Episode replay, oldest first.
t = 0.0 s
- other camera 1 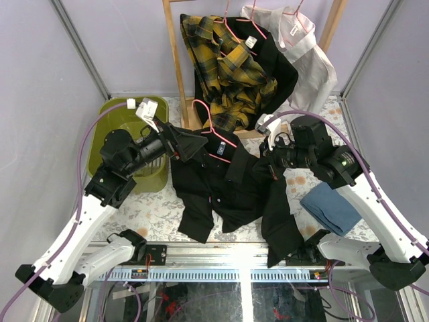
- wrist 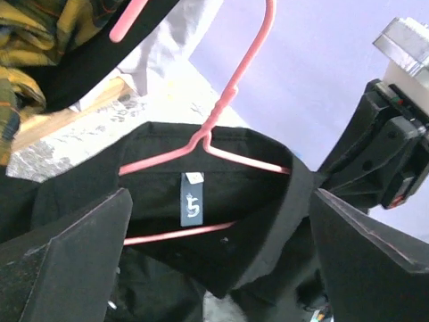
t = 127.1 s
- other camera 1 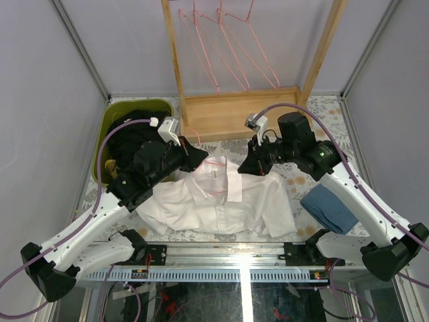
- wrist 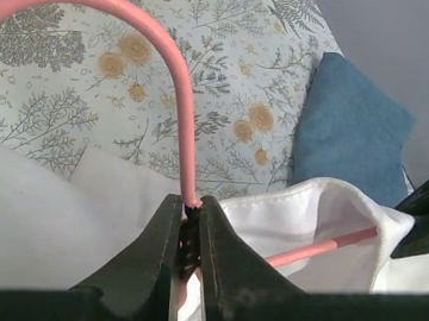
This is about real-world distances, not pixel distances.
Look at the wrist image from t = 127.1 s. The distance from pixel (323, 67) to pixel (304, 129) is 12 centimeters.
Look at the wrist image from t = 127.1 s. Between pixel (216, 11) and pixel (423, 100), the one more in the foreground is pixel (216, 11).
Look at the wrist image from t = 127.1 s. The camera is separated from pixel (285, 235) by 19 centimeters.
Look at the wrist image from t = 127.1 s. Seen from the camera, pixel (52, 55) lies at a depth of 45 centimeters.
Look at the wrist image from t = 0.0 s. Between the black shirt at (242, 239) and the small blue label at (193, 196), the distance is 5 centimeters.
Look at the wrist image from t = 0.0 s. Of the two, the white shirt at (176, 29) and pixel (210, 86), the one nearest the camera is the white shirt at (176, 29).
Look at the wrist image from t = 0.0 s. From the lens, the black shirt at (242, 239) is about 26 centimeters away.
